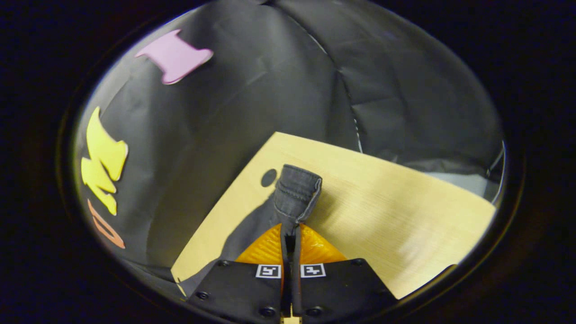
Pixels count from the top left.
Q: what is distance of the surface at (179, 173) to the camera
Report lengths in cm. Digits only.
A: 34.6
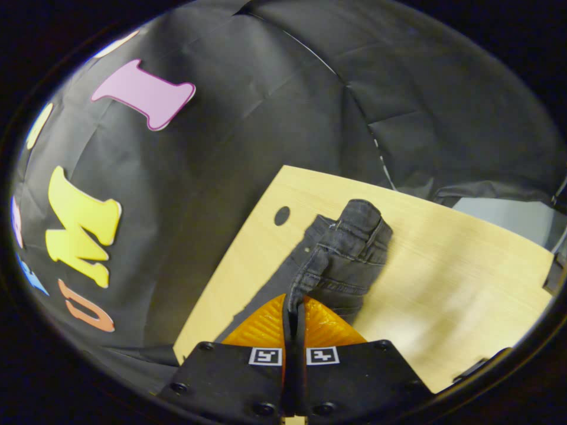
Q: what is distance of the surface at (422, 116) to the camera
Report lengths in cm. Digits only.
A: 50.9
